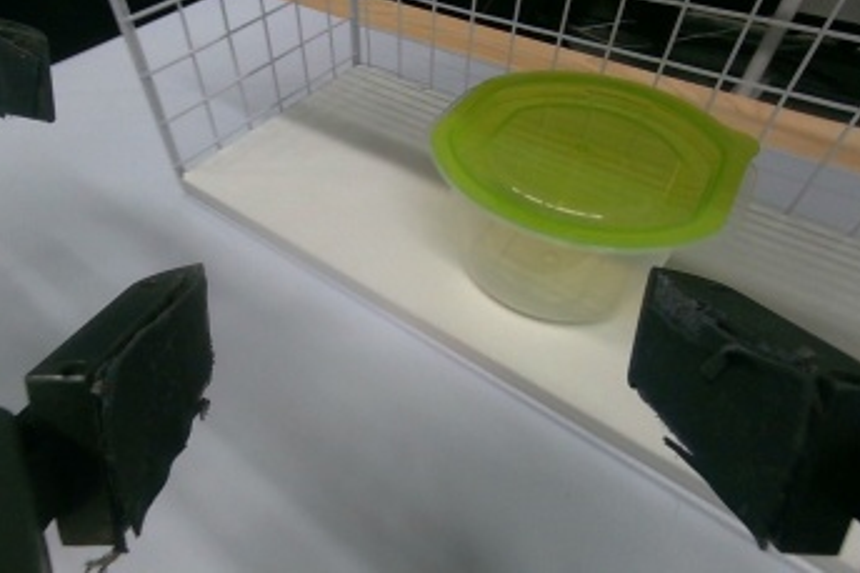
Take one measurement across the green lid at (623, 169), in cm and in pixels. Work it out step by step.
Physical span ≈ 10.2 cm
Edge pixels: (448, 111), (730, 205)
Span in pixels = √((730 − 448)² + (205 − 111)²) = 297 px
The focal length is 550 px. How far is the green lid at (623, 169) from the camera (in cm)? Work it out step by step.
Depth = focal length × physical span ÷ span in pixels = 550 × 10.2 ÷ 297 = 18.9 cm
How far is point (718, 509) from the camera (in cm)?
17.8
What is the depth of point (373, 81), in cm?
35.7
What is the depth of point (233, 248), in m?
0.276
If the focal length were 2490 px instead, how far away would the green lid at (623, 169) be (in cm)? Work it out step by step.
Depth = focal length × physical span ÷ span in pixels = 2490 × 10.2 ÷ 297 = 85.5 cm
